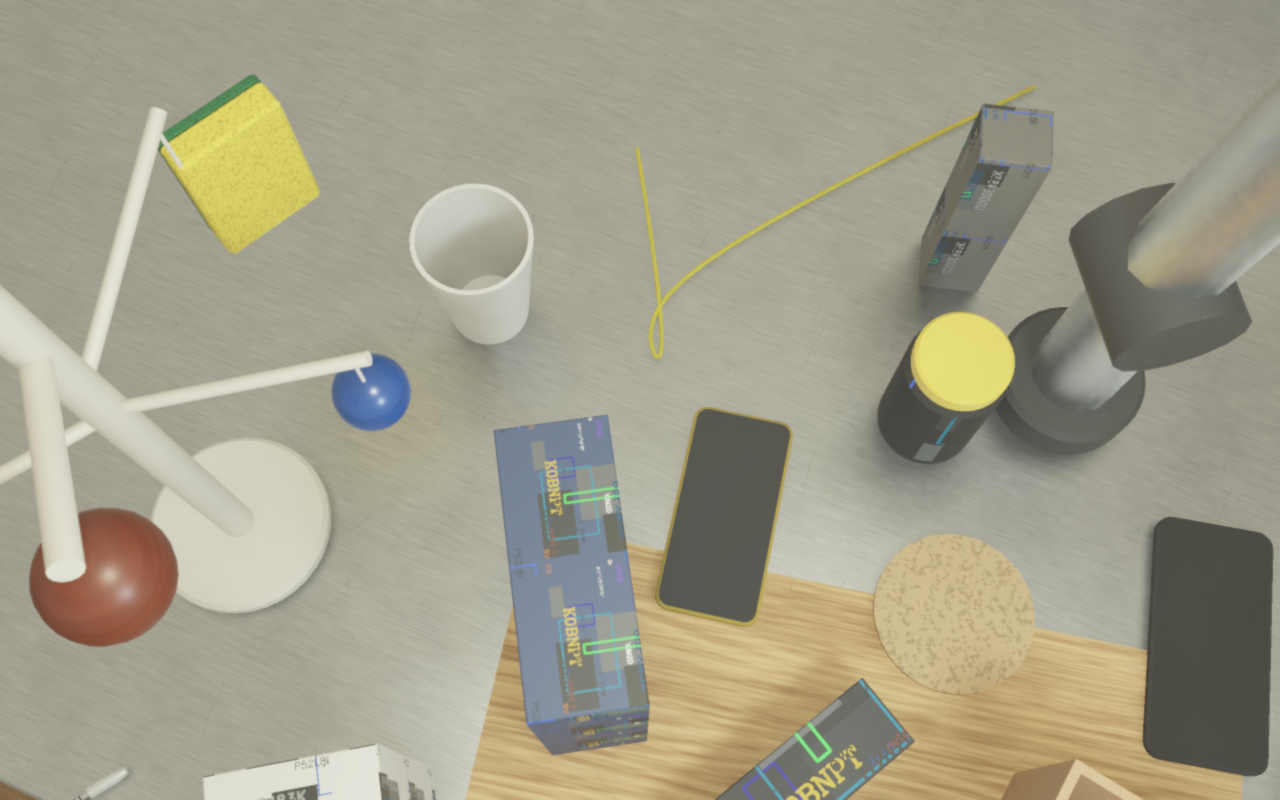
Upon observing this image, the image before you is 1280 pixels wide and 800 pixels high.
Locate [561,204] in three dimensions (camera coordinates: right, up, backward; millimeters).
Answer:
(-57, 143, -939)

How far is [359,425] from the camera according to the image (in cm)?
64.0

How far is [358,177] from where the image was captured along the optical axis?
37.24 inches

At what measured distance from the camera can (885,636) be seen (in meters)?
0.828

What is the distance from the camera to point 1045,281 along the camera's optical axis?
0.918 metres

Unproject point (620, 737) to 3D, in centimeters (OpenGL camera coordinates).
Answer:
(-1.1, -19.9, -75.6)

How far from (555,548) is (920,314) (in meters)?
0.382

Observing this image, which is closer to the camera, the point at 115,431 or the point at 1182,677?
the point at 115,431

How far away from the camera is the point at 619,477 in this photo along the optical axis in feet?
2.850

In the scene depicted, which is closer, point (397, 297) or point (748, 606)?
point (748, 606)

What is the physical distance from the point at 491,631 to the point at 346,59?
1.490 ft

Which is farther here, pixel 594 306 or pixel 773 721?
pixel 594 306

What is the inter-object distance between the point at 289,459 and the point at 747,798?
370mm

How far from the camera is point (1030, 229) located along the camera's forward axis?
932 mm

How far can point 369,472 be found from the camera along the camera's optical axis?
0.870 meters

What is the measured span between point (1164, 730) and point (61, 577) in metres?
0.649

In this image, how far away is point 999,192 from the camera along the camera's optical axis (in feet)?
2.569
